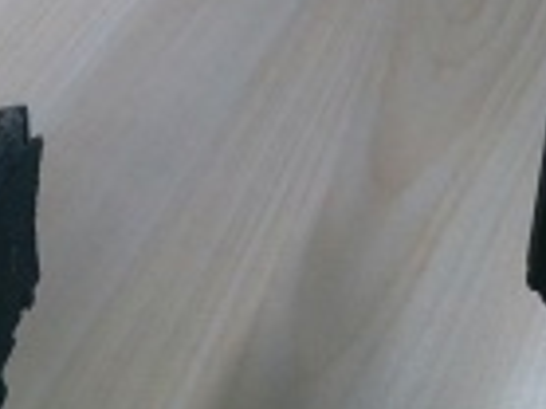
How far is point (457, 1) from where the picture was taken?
0.681 ft

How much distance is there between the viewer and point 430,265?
173 millimetres

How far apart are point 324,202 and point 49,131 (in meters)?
0.06

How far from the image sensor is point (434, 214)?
0.18m

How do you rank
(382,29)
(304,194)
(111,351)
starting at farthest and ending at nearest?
1. (382,29)
2. (304,194)
3. (111,351)

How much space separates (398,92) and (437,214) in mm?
31

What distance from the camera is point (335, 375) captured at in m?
0.16

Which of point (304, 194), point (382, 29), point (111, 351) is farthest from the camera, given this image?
point (382, 29)

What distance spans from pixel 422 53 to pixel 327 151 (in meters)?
0.04

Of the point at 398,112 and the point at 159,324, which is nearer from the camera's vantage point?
the point at 159,324

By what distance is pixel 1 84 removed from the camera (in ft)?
0.59

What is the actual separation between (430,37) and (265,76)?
0.04 metres

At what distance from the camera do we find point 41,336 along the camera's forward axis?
15.6 centimetres

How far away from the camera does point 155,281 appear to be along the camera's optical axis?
0.16 meters

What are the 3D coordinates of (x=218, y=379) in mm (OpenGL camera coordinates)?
(-10, -31, -157)

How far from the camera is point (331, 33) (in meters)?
0.20

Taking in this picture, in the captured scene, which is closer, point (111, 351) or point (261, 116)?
point (111, 351)

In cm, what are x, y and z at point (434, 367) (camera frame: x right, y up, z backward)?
(2.9, -3.0, -16.3)

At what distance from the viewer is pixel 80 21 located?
19.2 centimetres

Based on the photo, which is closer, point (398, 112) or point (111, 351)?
point (111, 351)

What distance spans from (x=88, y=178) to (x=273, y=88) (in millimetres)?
46

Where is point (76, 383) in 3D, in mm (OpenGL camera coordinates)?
(-35, -32, -154)
